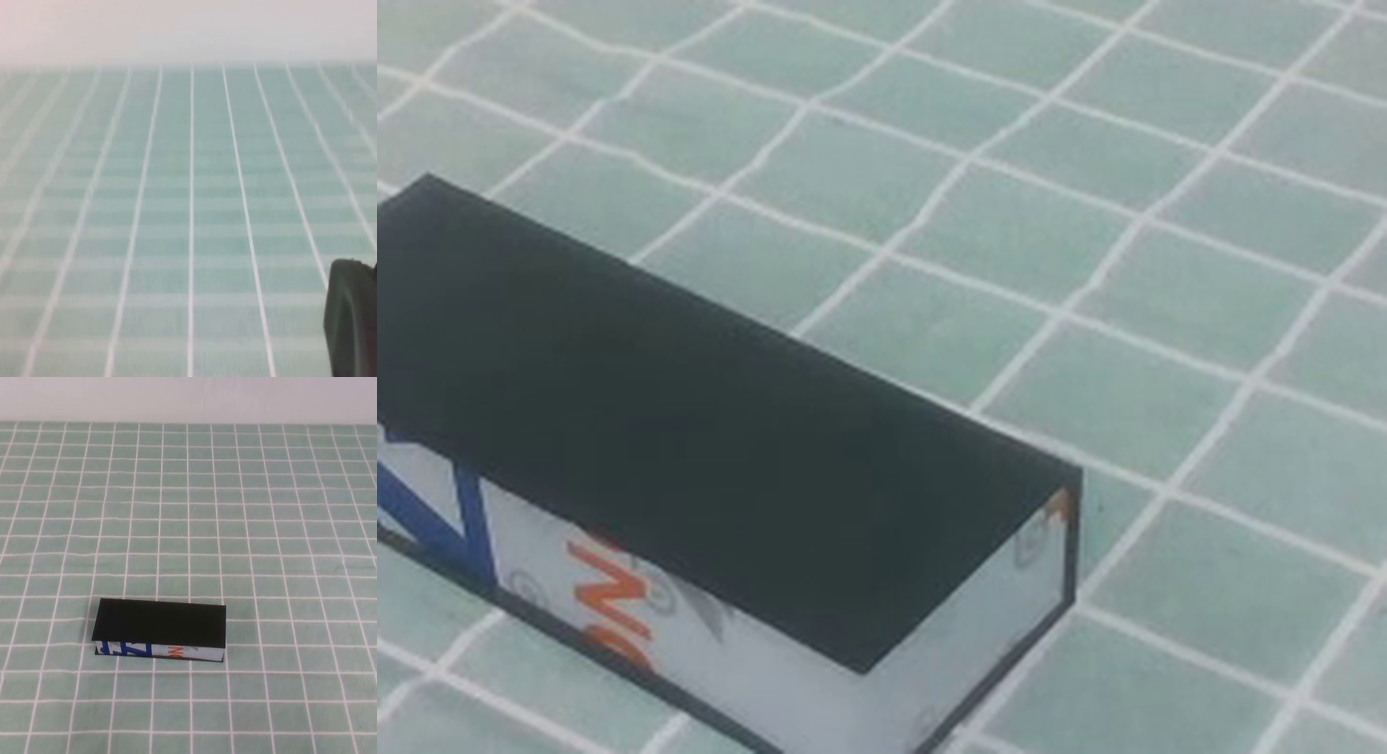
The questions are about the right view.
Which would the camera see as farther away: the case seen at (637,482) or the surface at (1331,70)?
The surface at (1331,70).

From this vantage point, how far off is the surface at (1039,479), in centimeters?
43.4 cm.

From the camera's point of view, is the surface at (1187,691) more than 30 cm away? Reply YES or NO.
YES.

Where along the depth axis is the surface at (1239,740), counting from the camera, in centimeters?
43.0 cm.

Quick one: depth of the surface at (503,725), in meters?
0.435 m.

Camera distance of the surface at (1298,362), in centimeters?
52.0 cm.

